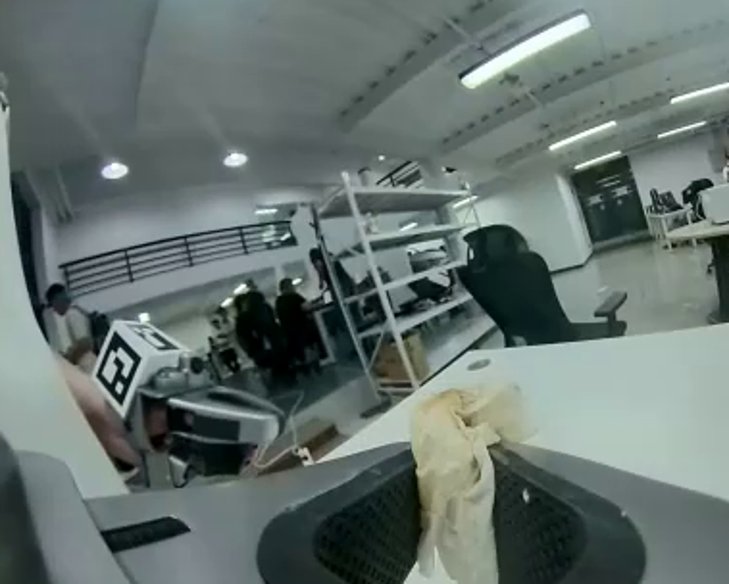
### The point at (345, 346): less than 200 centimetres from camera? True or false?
False

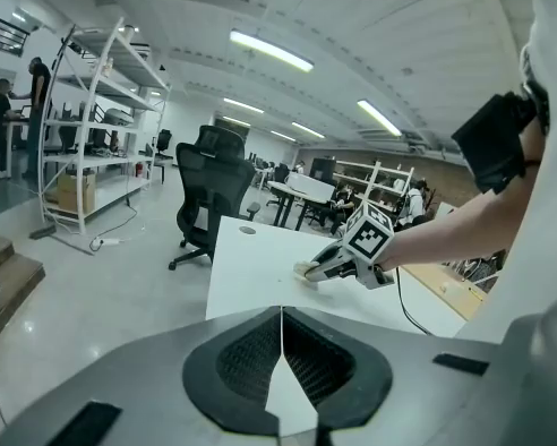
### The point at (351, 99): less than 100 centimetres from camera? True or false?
False

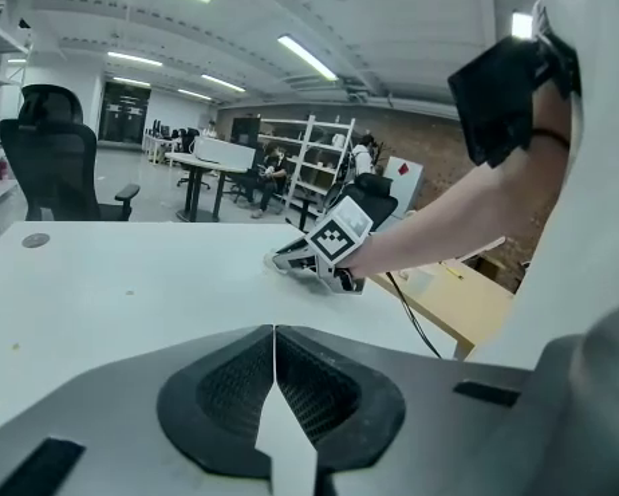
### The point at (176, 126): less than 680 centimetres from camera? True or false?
True

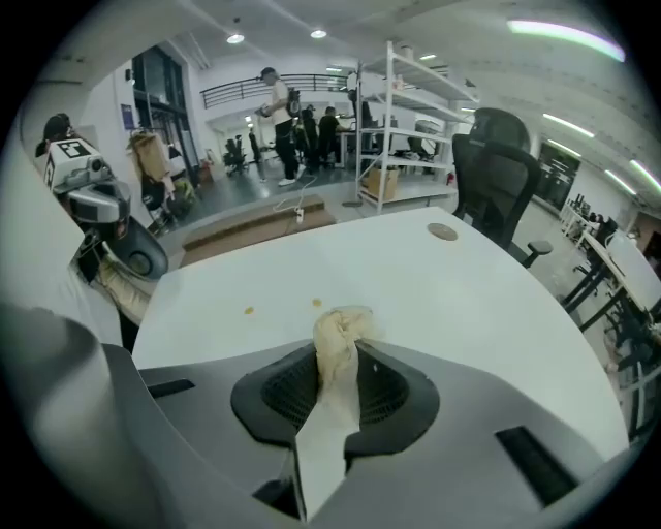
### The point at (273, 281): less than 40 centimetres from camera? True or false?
True

